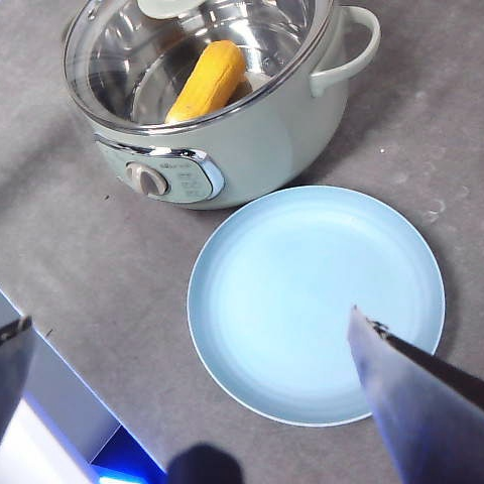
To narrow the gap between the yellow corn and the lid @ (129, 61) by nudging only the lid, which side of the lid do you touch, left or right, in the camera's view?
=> left
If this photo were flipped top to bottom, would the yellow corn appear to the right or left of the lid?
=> right
